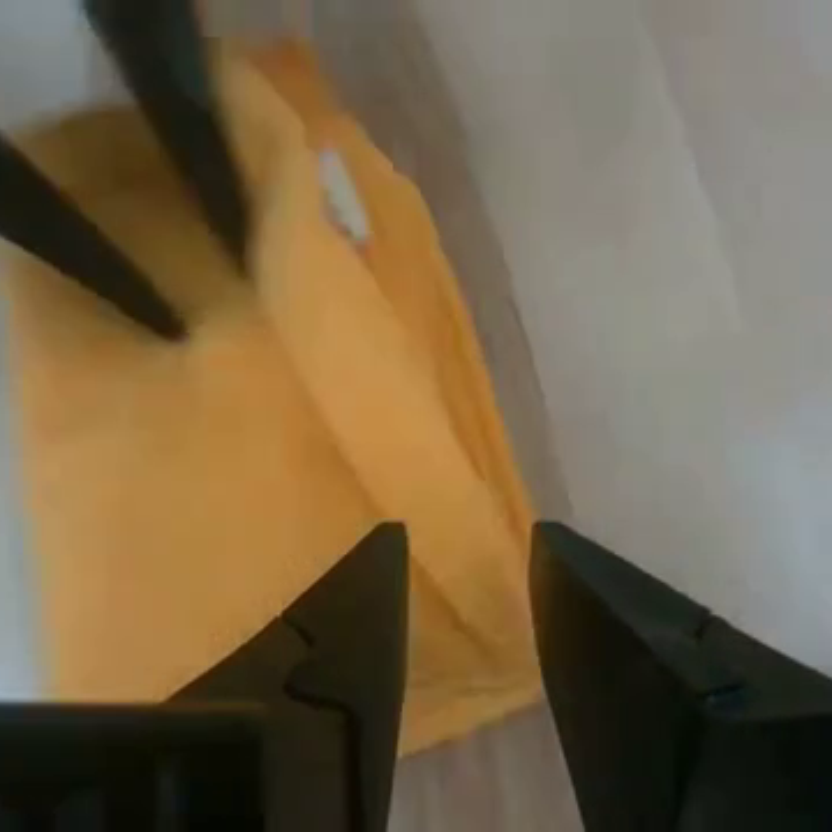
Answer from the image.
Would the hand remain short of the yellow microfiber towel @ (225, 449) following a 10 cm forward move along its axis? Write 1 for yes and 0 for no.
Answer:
0
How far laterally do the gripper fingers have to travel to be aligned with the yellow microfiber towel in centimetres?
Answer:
Left 5.2 cm.
